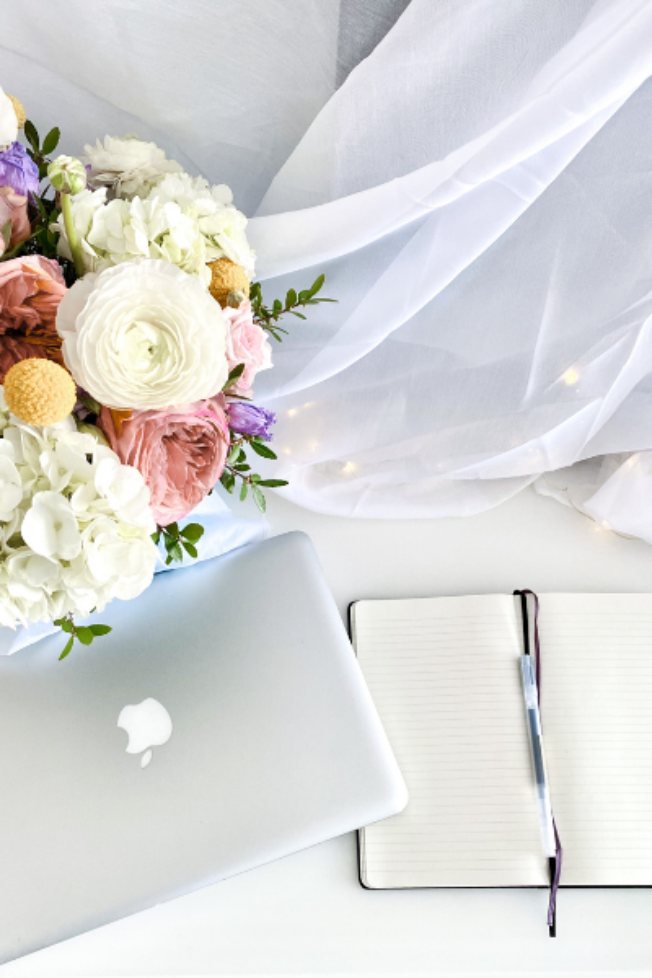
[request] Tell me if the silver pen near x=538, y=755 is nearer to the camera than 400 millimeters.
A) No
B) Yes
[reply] A)
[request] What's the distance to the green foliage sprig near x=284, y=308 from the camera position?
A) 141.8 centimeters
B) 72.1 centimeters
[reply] B)
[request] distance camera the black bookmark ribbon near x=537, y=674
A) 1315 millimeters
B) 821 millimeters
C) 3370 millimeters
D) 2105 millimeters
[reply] B)
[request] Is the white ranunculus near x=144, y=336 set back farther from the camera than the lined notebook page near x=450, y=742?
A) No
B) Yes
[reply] A)
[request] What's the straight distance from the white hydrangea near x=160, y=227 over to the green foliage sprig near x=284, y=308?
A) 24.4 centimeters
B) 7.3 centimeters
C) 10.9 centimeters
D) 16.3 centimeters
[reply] D)
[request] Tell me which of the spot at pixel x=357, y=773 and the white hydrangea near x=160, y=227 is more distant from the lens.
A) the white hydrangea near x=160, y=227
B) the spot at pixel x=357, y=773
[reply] B)
